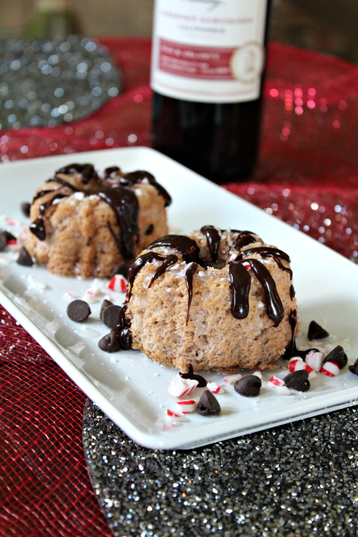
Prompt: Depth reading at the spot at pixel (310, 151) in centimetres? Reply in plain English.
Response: Relative to the camera, the spot at pixel (310, 151) sits at a depth of 90.0 centimeters.

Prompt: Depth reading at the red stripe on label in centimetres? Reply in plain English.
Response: Relative to the camera, the red stripe on label sits at a depth of 77.9 centimeters.

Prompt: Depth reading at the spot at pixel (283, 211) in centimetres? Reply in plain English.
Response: Relative to the camera, the spot at pixel (283, 211) sits at a depth of 74.7 centimeters.

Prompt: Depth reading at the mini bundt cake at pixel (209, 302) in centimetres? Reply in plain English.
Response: Relative to the camera, the mini bundt cake at pixel (209, 302) sits at a depth of 54.1 centimeters.

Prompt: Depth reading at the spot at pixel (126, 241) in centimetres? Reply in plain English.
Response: Relative to the camera, the spot at pixel (126, 241) sits at a depth of 65.9 centimeters.

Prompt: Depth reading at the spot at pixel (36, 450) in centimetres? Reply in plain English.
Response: Relative to the camera, the spot at pixel (36, 450) sits at a depth of 49.7 centimeters.

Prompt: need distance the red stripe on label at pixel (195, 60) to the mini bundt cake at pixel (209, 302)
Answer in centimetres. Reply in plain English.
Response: As the crow flies, the red stripe on label at pixel (195, 60) to the mini bundt cake at pixel (209, 302) is 29.1 centimeters.

